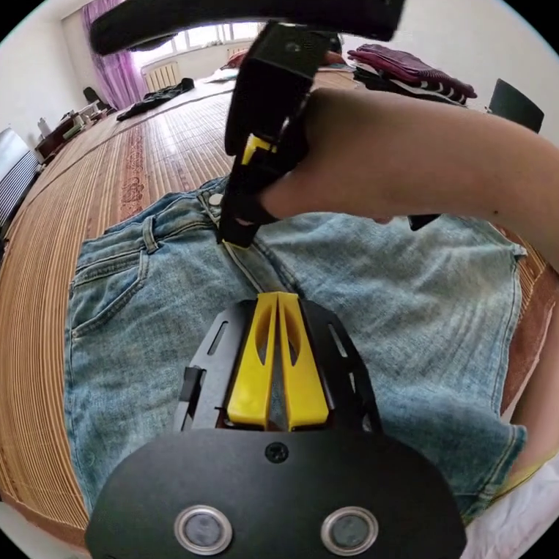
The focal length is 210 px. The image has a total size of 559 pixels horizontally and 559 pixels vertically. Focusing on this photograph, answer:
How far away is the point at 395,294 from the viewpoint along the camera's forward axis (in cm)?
29.6

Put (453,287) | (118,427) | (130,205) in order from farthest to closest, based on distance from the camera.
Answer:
1. (130,205)
2. (453,287)
3. (118,427)

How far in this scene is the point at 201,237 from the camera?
1.135 ft

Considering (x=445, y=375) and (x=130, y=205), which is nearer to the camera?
(x=445, y=375)

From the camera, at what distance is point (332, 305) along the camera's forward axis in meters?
0.291

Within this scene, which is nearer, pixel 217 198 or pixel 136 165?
pixel 217 198

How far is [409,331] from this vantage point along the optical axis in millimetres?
268

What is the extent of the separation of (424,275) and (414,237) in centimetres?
8.2

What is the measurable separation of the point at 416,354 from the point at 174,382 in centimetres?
35.0

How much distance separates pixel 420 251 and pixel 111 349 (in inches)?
22.23

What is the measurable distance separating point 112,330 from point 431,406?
510 millimetres

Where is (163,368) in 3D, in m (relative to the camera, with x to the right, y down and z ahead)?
(-0.167, 0.124, 0.250)

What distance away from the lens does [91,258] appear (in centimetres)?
35.0

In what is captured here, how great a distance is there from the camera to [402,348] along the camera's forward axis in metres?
0.256

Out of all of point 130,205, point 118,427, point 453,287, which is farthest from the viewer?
point 130,205

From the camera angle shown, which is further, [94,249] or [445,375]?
[94,249]

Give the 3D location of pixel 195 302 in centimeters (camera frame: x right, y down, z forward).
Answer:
(-12.2, 3.3, 28.6)

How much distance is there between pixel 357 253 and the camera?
33.5 centimetres

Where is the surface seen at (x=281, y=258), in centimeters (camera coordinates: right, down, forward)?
(0.3, -3.2, 31.6)

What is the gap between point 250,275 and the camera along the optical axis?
0.997 feet

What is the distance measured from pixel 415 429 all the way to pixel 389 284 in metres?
0.221

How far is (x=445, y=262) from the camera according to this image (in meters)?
0.316

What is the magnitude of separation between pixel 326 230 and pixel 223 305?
0.216m
